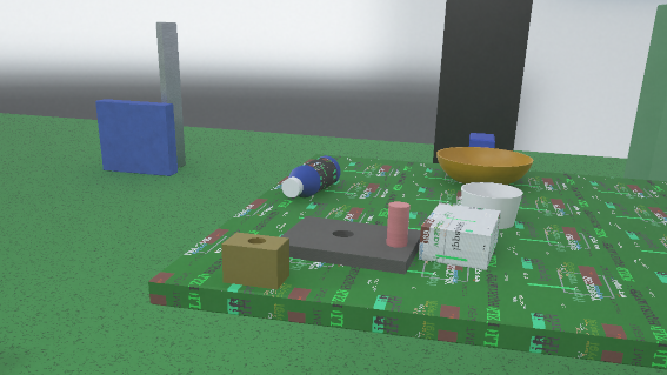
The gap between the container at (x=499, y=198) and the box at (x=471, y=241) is 4.6 cm.
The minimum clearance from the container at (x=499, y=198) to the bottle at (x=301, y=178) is 22.8 cm.
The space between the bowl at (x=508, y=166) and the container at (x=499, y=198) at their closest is 10.8 cm.
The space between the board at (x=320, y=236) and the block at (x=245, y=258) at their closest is 5.0 cm.
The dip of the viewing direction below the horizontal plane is 15 deg.
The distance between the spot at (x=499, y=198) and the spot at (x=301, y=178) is 30.5 cm.
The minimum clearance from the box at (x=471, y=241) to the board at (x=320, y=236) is 0.6 cm.
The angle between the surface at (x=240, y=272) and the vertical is 0 deg.
